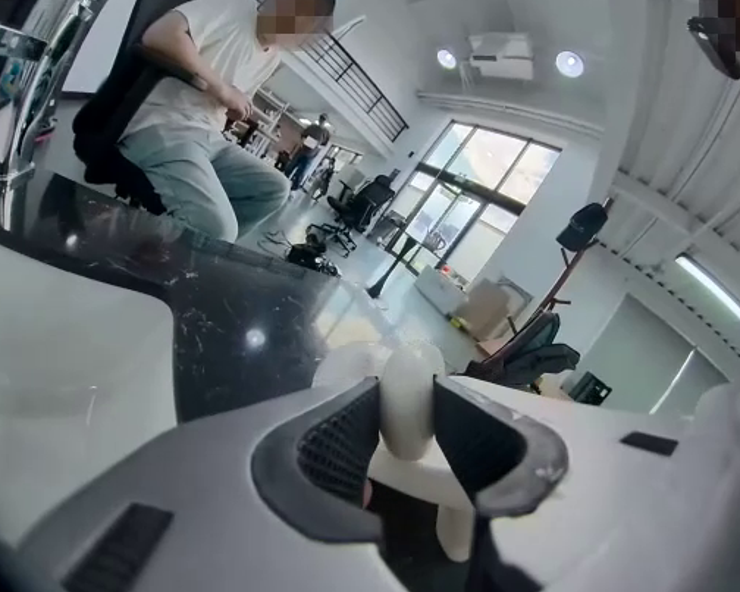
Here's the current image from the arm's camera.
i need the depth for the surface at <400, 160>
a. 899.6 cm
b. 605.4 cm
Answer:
b.
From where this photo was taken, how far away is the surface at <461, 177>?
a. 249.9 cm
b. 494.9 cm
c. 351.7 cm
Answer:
b.
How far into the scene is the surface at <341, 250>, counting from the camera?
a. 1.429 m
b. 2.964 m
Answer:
b.
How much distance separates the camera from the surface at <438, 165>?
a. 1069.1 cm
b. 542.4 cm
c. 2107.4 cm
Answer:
b.
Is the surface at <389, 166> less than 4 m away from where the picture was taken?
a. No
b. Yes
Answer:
a.
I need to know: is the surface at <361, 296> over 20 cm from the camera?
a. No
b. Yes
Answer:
b.
